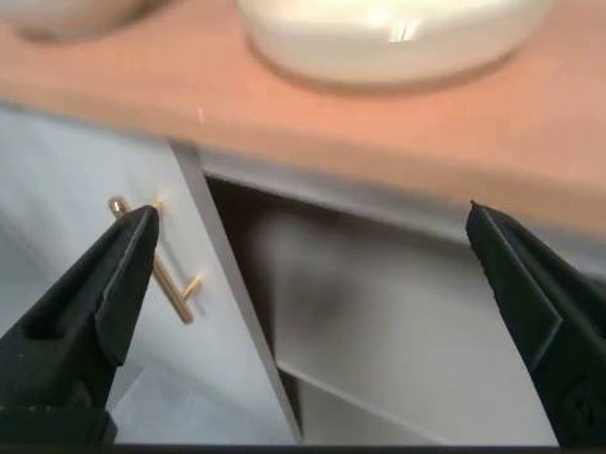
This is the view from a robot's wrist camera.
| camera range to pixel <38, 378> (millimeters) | 66 |
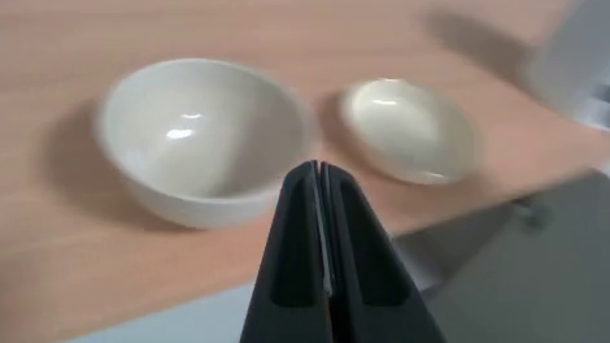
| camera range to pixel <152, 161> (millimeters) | 322 |
